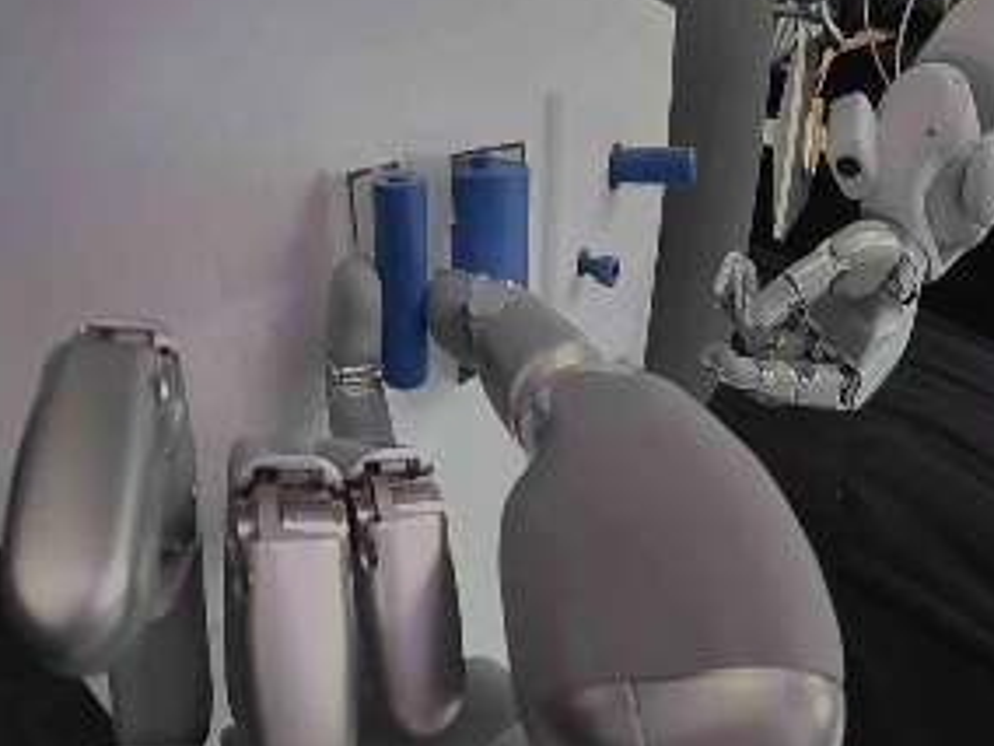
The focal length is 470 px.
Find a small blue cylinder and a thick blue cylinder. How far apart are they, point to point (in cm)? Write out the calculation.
Small blue cylinder: pixel (400, 197), depth ≈ 12.1 cm
Thick blue cylinder: pixel (491, 197), depth ≈ 14.2 cm
Offset in the image plane ≈ 2.7 cm
Depth offset = 14.2 - 12.1 = 2.1 cm
Distance = √(offset in the image plane² + depth offset²) = √(2.7² + 2.1²) = 3.4 cm
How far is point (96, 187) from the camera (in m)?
0.085
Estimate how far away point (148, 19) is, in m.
0.082
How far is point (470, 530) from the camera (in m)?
0.239
